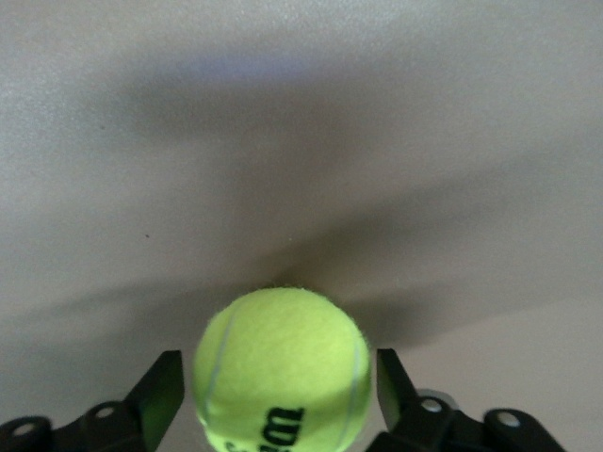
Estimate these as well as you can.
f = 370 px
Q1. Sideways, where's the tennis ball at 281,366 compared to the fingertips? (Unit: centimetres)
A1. right by 0.3

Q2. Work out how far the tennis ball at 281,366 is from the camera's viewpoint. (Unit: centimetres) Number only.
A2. 11.1

